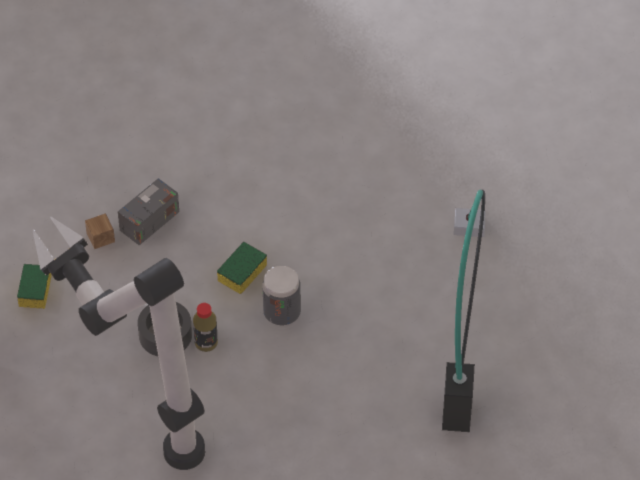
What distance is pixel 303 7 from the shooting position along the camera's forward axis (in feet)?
18.636

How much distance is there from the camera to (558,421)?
5014mm

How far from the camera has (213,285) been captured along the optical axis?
17.110 feet

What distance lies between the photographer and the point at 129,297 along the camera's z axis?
181.22 inches

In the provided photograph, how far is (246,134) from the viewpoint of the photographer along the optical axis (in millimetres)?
5458

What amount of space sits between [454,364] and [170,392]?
1.895ft

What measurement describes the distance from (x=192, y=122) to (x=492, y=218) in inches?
27.42

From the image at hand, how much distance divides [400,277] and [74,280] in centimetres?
77.4

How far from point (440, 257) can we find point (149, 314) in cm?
62.8

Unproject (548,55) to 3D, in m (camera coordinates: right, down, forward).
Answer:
(0.510, -0.412, 5.594)

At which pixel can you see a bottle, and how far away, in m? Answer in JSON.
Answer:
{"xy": [205, 328], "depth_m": 5.049}

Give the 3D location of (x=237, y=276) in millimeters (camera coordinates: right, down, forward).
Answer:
(-171, 75, 5183)

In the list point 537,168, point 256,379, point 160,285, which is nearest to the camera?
point 160,285

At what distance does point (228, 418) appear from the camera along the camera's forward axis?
16.464 feet

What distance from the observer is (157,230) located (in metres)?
5.301

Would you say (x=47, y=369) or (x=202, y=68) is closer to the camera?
(x=47, y=369)

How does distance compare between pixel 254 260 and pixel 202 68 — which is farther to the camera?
pixel 202 68

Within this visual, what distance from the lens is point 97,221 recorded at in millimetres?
5257
